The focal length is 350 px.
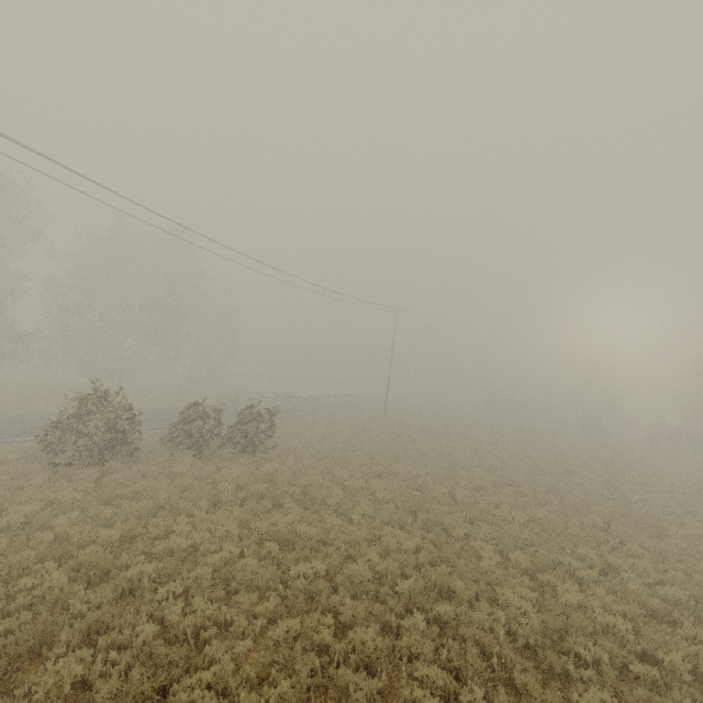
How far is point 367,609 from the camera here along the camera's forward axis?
24.6ft

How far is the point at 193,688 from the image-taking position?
217 inches

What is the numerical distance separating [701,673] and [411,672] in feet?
19.7

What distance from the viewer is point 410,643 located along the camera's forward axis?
271 inches

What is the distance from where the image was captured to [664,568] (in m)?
11.4

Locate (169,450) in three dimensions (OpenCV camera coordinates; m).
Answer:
(-8.86, 4.84, 17.12)

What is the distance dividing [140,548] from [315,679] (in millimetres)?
5740

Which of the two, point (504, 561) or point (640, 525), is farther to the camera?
point (640, 525)

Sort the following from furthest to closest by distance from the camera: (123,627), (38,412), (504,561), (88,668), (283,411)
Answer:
(283,411), (38,412), (504,561), (123,627), (88,668)

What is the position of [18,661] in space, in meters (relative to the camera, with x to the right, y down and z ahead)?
(-5.32, 4.96, 5.61)

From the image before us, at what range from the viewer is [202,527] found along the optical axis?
10617 millimetres

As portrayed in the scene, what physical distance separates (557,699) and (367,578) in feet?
13.6

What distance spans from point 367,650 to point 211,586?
408 centimetres

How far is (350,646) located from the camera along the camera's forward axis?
21.5 feet

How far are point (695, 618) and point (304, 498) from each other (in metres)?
11.5

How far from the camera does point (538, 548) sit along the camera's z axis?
10766 millimetres

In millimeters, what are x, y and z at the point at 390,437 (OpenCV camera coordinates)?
(2952, 6528, 26609)

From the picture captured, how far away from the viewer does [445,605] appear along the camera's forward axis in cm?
793

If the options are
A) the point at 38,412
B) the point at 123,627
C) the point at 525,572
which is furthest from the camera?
the point at 38,412

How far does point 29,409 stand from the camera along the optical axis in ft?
79.2

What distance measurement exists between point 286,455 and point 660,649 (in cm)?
1529

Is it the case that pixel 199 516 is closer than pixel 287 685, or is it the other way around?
pixel 287 685

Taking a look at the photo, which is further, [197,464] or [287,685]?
[197,464]
